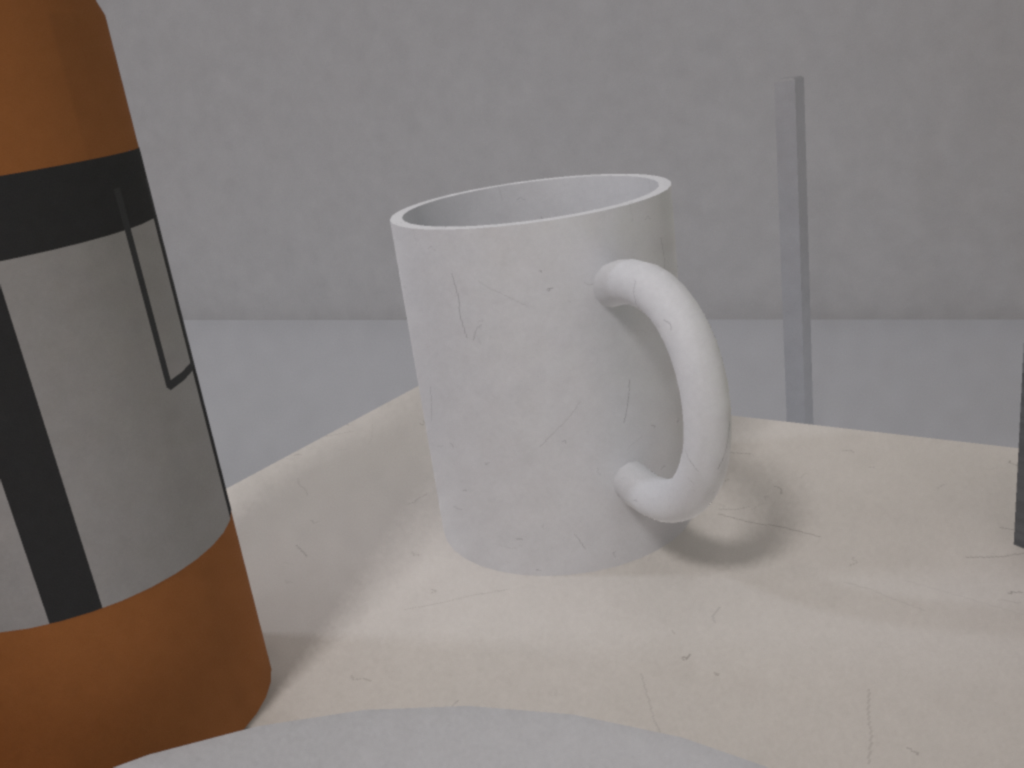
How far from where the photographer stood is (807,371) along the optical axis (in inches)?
73.09

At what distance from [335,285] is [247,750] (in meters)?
3.593

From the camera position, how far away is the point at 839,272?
9.356 ft

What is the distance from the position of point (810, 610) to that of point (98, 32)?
0.593 ft

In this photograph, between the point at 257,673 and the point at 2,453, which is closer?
the point at 2,453

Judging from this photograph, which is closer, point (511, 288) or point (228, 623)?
point (228, 623)

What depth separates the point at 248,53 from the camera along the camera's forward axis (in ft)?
11.355

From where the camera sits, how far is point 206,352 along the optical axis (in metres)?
3.514

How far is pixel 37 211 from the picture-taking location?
5.88 inches

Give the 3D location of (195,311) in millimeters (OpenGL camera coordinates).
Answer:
(-1347, 308, -4030)

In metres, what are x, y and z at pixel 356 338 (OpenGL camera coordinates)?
(-0.562, 0.164, -3.424)

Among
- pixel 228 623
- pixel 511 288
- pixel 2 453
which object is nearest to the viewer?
pixel 2 453

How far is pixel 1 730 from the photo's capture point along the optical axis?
0.173 m

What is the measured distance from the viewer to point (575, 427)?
0.222m

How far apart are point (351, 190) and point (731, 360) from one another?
1.590 meters

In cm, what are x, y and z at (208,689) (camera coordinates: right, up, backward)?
(-5.9, -6.0, -18.5)

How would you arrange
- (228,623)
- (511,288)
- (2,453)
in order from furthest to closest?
(511,288), (228,623), (2,453)

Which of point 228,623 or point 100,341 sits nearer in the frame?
point 100,341

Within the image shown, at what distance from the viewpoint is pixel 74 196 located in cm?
15.4

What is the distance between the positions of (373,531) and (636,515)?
0.263 ft

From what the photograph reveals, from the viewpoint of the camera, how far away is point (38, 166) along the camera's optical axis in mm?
149

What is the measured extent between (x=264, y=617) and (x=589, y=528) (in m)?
0.084

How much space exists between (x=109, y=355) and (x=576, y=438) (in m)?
0.106
